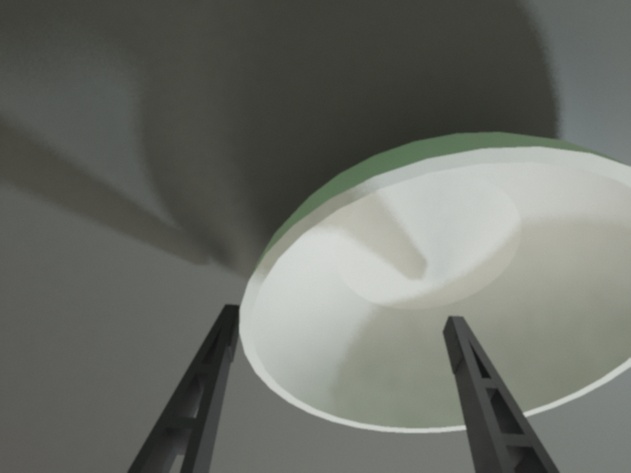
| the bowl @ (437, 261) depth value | 13.4cm |
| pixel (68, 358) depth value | 17.6cm |
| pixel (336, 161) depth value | 11.4cm |
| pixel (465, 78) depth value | 10.0cm |
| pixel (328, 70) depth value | 9.8cm |
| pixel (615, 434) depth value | 22.7cm |
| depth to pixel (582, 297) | 12.3cm |
